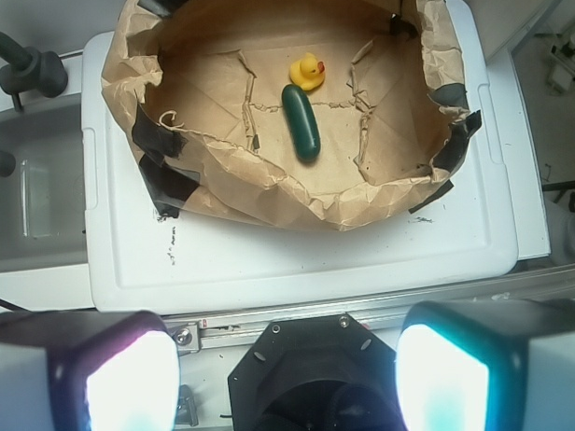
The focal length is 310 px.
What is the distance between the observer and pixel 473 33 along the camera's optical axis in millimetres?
317

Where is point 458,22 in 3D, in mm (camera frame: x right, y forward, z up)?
(184, 318, 207)

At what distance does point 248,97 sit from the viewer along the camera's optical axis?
0.990 feet

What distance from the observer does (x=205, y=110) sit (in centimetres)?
30.0

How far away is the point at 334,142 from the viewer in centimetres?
30.1

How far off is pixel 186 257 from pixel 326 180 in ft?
0.49

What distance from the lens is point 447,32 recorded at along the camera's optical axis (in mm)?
201

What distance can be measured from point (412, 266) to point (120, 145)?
30.6cm

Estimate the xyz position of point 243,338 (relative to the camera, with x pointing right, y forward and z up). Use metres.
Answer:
(-0.041, 0.278, -0.113)

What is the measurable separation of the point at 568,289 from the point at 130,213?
44.9cm

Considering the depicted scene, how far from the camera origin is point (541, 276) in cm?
29.5

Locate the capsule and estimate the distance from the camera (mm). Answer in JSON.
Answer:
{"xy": [301, 121], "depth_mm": 286}

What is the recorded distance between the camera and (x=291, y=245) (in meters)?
0.29

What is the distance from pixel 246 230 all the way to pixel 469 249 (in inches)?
8.42

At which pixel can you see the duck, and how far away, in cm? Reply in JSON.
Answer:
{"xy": [307, 72], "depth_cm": 29.7}

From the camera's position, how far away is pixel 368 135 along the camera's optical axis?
0.30 m
